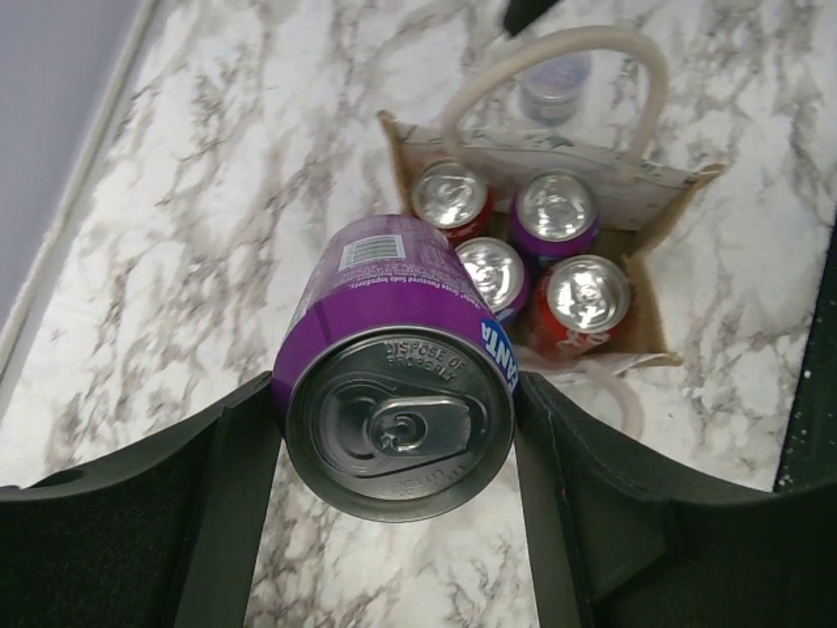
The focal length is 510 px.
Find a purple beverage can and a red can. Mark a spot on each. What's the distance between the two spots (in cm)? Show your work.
Purple beverage can: at (396, 366), depth ≈ 11.4 cm
Red can: at (582, 297), depth ≈ 34.5 cm
Offset in the image plane ≈ 11.6 cm
Depth offset = 34.5 − 11.4 = 23.1 cm
Distance = √(offset in the image plane² + depth offset²) = √(11.6² + 23.1²) = 25.8 cm
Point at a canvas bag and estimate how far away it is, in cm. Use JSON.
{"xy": [644, 196], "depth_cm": 35.7}
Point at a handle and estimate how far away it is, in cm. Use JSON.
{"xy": [589, 38], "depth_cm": 23.0}
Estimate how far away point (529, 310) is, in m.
0.382
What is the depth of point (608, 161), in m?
0.329
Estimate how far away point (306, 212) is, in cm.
50.6
